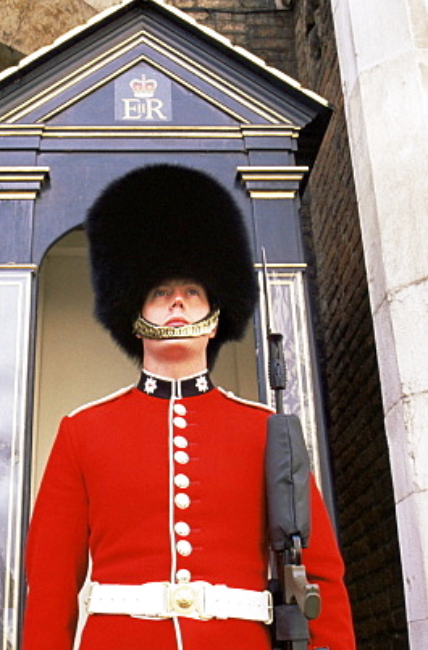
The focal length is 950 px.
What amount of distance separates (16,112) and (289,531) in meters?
1.88

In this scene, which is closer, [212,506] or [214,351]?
[212,506]

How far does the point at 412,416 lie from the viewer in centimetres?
281

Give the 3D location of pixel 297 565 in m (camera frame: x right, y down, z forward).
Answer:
(0.18, 0.53, 2.18)

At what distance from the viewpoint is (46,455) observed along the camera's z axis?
4263 mm

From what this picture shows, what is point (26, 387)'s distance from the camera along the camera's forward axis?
118 inches

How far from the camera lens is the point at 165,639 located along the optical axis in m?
2.12

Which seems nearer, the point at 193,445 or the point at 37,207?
the point at 193,445

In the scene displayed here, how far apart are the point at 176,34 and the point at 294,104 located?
21.3 inches

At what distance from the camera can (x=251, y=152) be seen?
338 cm

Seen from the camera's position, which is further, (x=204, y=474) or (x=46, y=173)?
(x=46, y=173)

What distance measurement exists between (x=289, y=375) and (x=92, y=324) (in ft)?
4.83

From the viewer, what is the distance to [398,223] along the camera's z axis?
2993mm

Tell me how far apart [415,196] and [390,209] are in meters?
0.09

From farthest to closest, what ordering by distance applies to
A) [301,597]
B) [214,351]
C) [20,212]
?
[20,212], [214,351], [301,597]

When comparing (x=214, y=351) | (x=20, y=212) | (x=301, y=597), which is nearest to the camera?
(x=301, y=597)

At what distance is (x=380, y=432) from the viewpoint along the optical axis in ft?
12.6

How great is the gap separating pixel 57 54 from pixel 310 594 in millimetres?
2238

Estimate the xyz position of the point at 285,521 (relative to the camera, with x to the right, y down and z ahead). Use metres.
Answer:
(0.16, 0.44, 2.20)

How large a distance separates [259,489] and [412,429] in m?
0.65

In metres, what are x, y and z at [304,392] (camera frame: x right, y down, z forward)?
(0.28, 0.21, 3.08)

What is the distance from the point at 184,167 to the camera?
3141 mm

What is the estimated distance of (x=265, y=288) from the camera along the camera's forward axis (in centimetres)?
316
